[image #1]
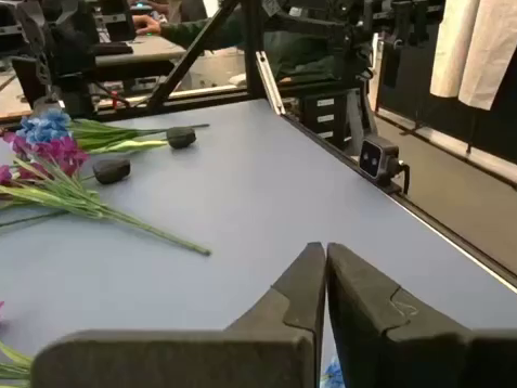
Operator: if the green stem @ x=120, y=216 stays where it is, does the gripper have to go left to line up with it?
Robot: Yes.
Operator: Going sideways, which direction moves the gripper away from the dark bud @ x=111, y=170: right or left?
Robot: Right.
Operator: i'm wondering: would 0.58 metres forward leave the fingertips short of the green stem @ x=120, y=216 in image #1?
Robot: No.
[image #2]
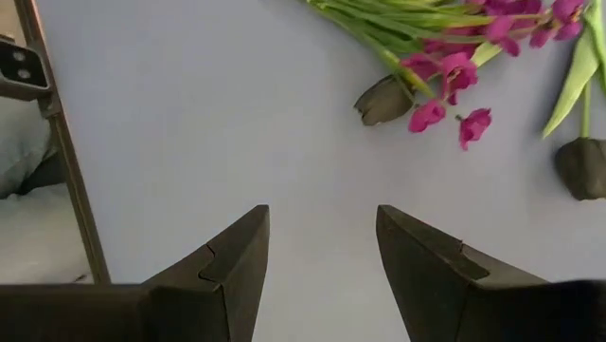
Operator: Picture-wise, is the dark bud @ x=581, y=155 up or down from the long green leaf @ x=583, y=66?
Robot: Down.
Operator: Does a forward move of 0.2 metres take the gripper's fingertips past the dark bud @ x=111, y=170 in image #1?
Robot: No.
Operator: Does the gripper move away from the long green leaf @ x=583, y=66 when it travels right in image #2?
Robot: No.
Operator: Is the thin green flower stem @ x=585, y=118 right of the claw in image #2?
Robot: Yes.
